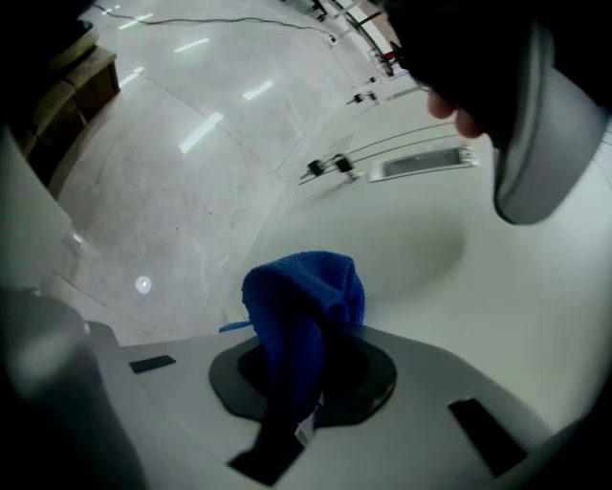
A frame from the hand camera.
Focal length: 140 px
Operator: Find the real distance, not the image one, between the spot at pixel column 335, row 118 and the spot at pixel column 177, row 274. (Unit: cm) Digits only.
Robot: 61.4
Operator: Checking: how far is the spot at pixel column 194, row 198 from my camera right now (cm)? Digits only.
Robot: 22.8
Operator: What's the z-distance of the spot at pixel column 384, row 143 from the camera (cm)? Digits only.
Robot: 16.3
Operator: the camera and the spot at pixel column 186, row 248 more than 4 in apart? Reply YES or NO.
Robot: YES
